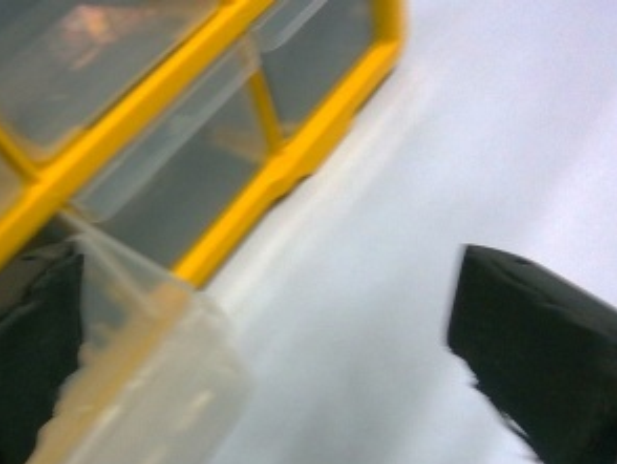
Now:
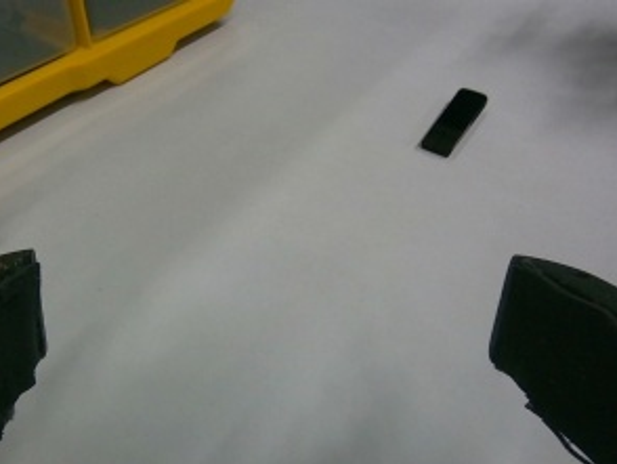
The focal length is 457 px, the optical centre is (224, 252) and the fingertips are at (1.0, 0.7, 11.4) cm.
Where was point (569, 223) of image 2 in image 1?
out of view
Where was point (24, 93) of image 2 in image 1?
[241, 217]
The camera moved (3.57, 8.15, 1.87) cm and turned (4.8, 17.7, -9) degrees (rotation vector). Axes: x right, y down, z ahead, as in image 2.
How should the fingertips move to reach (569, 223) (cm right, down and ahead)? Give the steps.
Same point in image 1: out of view, so can't triangulate
Depth ≈ 21.4 cm
Right of the camera ≈ 16.3 cm
Down from the camera ≈ -1.4 cm
From the fingertips = (right, down, depth) - fingertips = (16.3, -1.4, 21.4) - (1.0, 0.7, 11.4) = (15.3, -2.1, 10.0) cm
Between the fingers? no
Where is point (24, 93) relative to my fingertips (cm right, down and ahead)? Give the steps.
Same point in image 1: (241, 217)
Lens distortion: small
Without the rotation = (241, 217) rotated by (-4.8, -17.7, 9) degrees = (100, 247)
Shift in y = 247 - 93 = 154 px
Pixels from centre = 247 - 252 = -5 px
Depth = (focal length · move down - pixels from centre · move ahead) / shift = (457 · 8.15 - (-5) · 1.87) / 154 = (3724.55 - (-9.35)) / 154 = 3733.9 / 154 = 24.2 cm
Right of the camera = (x - centre x) · depth / focal length = (24 - 224) · 24.2 / 457 = -10.6 cm
Down from the camera = (y - centre y) · depth / focal length = (93 - 252) · 24.2 / 457 = -8.4 cm
From the fingertips = (right, down, depth) - fingertips = (-10.6, -8.4, 24.2) - (1.0, 0.7, 11.4) = (-11.6, -9.1, 12.8) cm
Between the fingers? no
